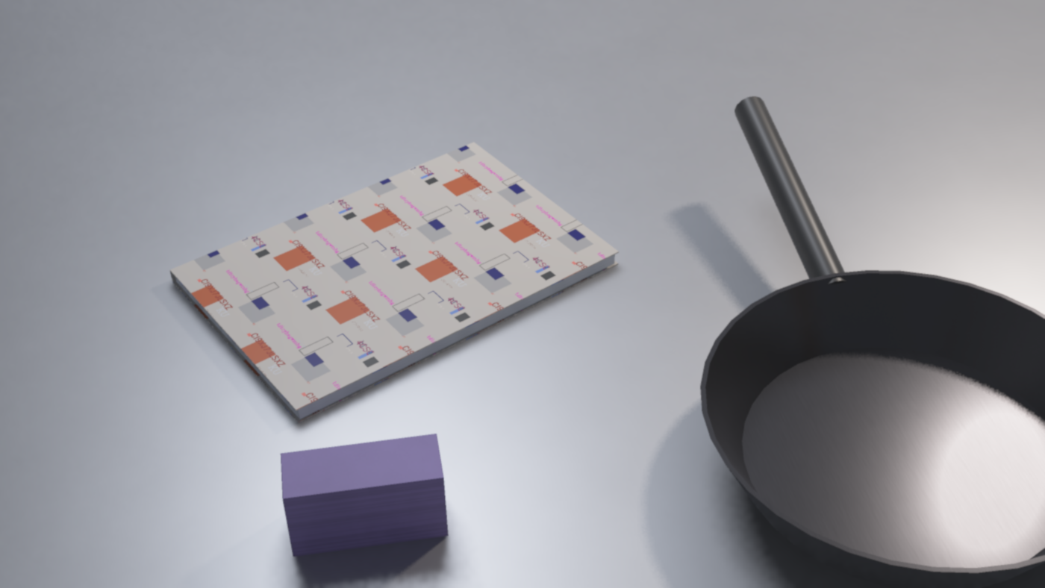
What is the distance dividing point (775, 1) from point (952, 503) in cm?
59.4

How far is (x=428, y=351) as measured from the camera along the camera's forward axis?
2.935 feet

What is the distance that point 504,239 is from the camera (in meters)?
0.97

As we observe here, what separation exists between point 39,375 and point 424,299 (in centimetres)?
24.6

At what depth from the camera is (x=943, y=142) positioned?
107.4 cm

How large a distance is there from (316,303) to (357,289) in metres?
0.03

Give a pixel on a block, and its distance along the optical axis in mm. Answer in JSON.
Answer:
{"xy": [363, 495], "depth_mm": 752}

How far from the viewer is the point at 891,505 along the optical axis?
0.79 metres

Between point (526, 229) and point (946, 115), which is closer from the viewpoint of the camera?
point (526, 229)

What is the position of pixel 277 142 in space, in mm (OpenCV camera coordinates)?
(-188, -116, 1089)

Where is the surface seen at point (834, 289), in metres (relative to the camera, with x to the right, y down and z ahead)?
(0.194, -0.003, 0.882)

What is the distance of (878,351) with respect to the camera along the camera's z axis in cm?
88.8

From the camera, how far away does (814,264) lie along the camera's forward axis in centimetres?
89.3

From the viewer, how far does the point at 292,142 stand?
1089 mm

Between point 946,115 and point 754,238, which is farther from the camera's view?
point 946,115

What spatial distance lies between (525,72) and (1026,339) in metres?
0.48

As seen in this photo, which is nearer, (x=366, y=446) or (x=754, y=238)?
(x=366, y=446)

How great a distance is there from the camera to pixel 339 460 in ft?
2.51
